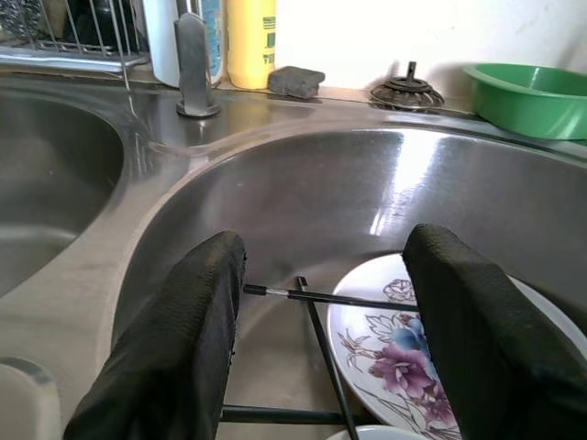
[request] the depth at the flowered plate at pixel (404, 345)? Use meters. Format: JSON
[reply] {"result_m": 0.307}
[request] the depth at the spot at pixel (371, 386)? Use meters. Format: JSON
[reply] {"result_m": 0.274}
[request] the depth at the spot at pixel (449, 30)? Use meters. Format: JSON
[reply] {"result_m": 0.386}
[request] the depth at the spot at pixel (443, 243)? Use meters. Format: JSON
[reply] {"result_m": 0.086}
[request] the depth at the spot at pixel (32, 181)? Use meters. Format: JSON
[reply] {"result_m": 0.373}
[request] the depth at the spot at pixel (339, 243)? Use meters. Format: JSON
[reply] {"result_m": 0.370}
